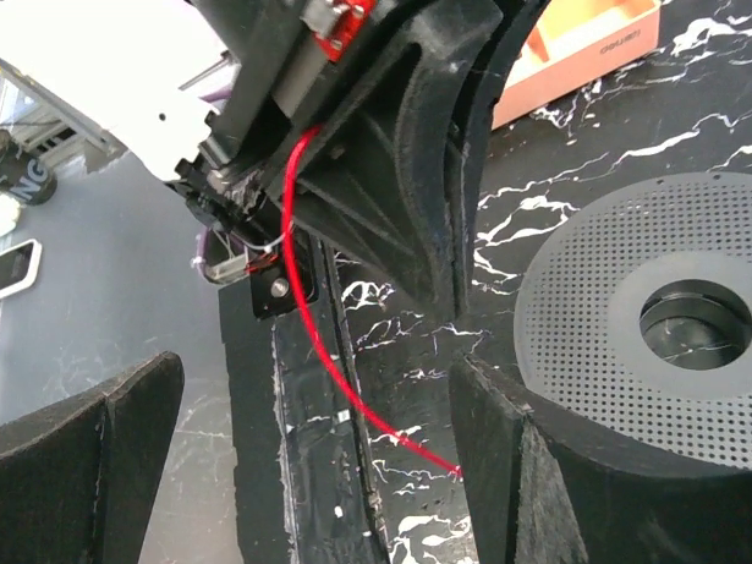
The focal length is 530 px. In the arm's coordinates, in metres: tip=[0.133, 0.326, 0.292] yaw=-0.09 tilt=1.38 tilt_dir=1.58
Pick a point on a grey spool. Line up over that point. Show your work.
Grey spool: pixel (736, 241)
Where the gripper would land: (500, 488)
Offset right in the image ~ 0.167 m
Offset up in the image ~ 0.115 m
Image right, in the arm's axes = (cos(yaw), sin(yaw)) = (cos(-0.09), sin(-0.09)) = (0.996, -0.090)
Image up, in the arm's axes = (-sin(yaw), cos(yaw)) = (0.090, 0.996)
Move = offset right * image right + offset up * image up = 0.167 * (0.996, -0.090) + 0.115 * (0.090, 0.996) = (0.177, 0.100) m
Goal = tip + move = (0.133, 0.326) + (0.177, 0.100) = (0.310, 0.426) m
Length of the move = sqrt(0.177**2 + 0.100**2) = 0.203 m
Lined up before moving (within 0.02 m)? 0.203 >= 0.02, so no
